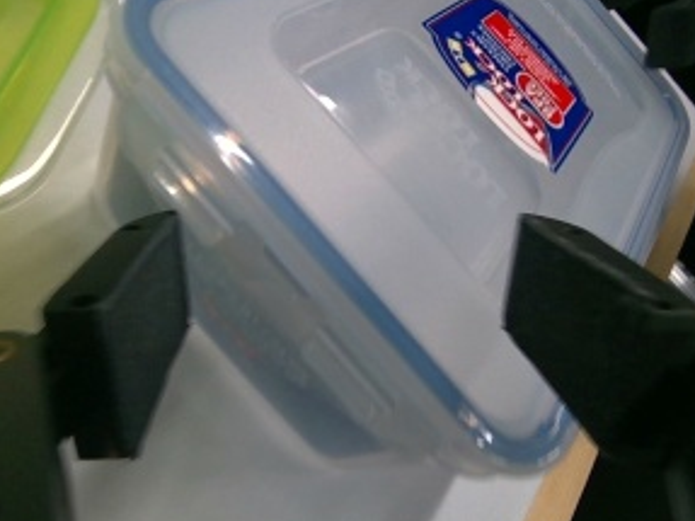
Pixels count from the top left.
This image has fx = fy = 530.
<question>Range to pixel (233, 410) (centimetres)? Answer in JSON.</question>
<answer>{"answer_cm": 14.1}</answer>
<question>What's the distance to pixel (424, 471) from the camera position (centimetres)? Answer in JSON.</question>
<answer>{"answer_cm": 16.6}</answer>
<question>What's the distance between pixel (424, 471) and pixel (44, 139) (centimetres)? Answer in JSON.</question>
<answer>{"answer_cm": 15.1}</answer>
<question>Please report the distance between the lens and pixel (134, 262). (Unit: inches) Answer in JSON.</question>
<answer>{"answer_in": 3.3}</answer>
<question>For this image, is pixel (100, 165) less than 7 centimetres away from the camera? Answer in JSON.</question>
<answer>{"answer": false}</answer>
